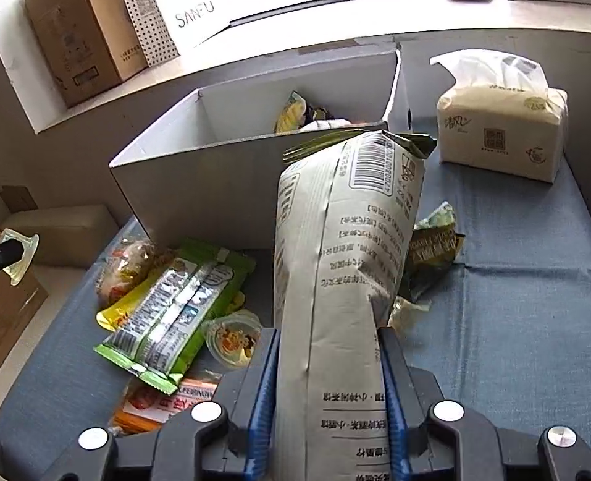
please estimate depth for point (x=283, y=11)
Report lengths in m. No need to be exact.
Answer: roughly 0.96 m
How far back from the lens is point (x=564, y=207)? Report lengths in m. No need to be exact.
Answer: roughly 0.30 m
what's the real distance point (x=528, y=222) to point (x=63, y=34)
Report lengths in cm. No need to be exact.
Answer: roughly 106 cm
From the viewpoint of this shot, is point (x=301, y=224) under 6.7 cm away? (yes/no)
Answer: no
